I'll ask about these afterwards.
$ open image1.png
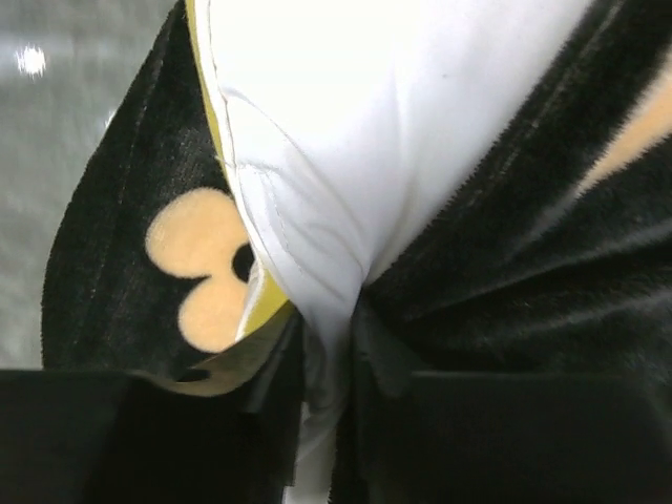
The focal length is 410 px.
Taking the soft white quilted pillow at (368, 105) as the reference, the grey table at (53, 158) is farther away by 39mm.
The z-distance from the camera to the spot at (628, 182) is 147mm.
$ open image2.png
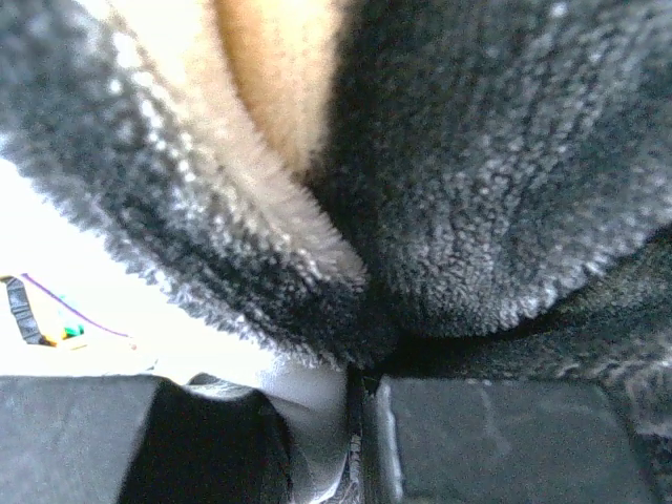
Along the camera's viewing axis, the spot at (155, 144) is 48mm out.
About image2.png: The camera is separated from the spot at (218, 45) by 51mm.
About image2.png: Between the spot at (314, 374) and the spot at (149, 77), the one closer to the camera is the spot at (149, 77).
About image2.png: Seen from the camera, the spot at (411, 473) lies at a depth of 30mm.
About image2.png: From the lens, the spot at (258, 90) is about 55mm away.
